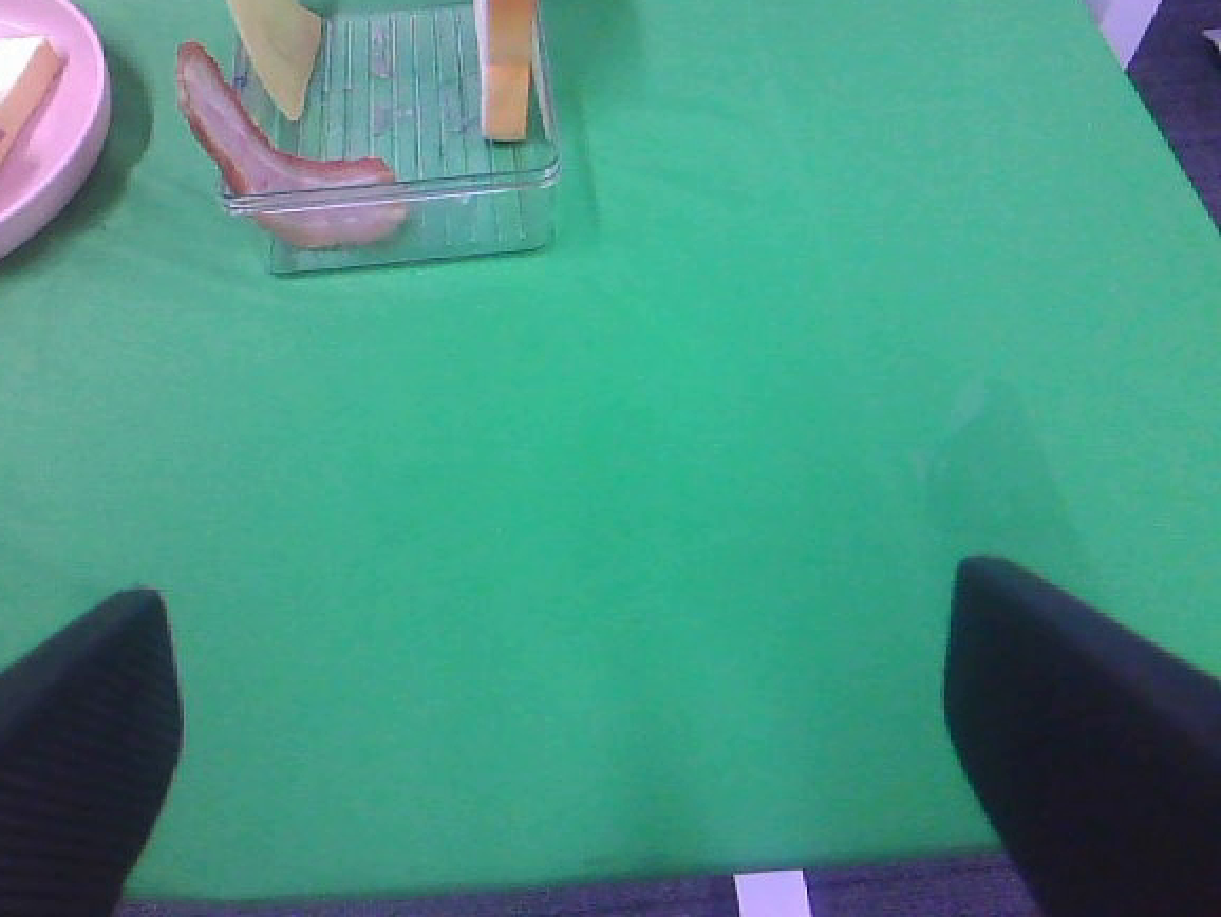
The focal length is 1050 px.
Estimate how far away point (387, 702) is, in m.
0.335
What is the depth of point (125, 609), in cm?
10.8
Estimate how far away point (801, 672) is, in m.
0.336
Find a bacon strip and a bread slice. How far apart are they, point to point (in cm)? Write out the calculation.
Bacon strip: at (252, 165), depth ≈ 42.0 cm
Bread slice: at (514, 51), depth ≈ 44.2 cm
Difference across the image ≈ 11.6 cm
Depth difference = 44.2 − 42.0 = 2.2 cm
Distance = √(difference across the image² + depth difference²) = √(11.6² + 2.2²) = 11.8 cm
